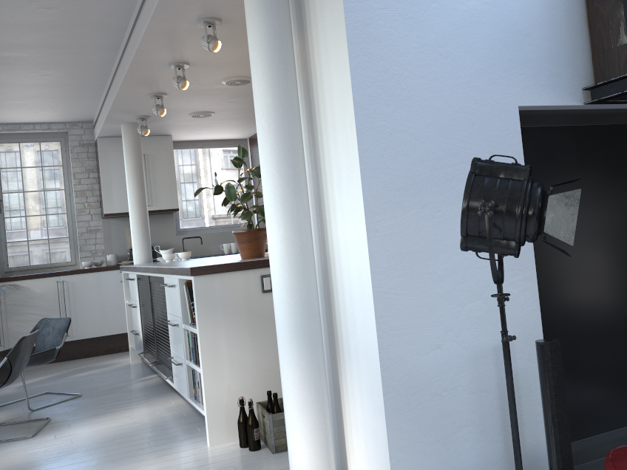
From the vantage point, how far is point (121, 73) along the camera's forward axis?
634 cm

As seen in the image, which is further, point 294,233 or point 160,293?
point 160,293

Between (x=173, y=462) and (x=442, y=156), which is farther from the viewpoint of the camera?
(x=173, y=462)

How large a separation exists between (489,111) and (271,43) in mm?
1178

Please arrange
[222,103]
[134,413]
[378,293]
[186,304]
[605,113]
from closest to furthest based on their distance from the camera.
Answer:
[378,293] < [605,113] < [186,304] < [134,413] < [222,103]

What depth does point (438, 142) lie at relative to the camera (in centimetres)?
323

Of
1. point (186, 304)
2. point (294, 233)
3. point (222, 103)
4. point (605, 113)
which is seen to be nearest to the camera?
point (294, 233)

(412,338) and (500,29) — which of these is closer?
(412,338)

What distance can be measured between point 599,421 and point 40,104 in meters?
7.29

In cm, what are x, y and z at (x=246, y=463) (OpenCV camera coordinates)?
(-40, 138, 399)

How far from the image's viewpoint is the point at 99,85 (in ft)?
24.9

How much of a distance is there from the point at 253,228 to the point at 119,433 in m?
1.83

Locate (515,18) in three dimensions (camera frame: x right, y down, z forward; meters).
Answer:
(1.08, -1.16, 3.45)

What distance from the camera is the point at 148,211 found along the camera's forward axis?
939 centimetres

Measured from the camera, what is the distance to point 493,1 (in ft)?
11.1

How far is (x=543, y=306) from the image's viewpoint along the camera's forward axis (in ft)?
11.8

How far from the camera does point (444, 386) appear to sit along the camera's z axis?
318 centimetres

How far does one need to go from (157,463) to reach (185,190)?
21.1ft

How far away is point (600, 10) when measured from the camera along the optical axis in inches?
140

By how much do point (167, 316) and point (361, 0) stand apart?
3.32m

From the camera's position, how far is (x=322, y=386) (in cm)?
340

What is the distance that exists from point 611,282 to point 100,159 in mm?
7268

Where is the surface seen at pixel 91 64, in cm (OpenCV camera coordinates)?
(-228, -175, 674)
